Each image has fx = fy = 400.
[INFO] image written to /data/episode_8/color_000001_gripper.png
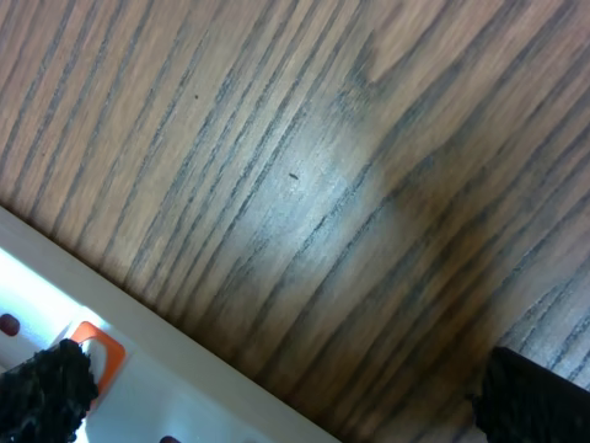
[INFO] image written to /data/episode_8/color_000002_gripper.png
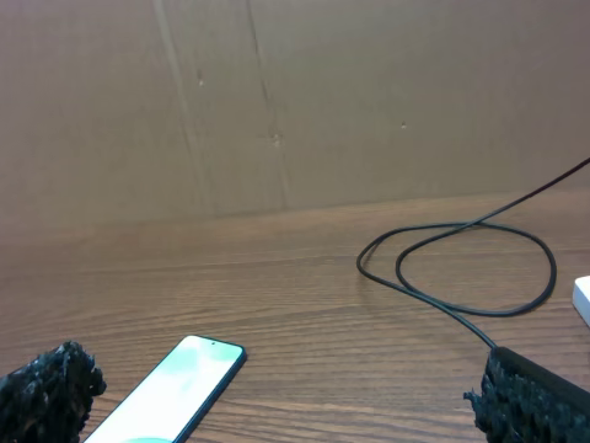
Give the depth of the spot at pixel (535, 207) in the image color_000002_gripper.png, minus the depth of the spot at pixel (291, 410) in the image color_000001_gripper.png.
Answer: 410 millimetres.
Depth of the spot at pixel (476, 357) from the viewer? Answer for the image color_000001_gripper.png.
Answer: ~102 millimetres.
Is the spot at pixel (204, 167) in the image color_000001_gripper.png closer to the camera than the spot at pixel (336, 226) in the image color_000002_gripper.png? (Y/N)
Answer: Y.
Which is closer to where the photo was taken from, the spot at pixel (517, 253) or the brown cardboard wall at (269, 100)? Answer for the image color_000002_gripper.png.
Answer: The spot at pixel (517, 253).
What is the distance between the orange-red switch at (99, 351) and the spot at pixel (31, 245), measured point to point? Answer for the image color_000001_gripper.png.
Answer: ~42 millimetres.
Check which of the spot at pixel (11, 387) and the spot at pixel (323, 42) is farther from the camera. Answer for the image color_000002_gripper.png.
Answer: The spot at pixel (323, 42).
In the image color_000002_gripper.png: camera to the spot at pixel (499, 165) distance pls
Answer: ~561 millimetres.
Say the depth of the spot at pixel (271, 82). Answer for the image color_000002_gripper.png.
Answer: ~581 millimetres.
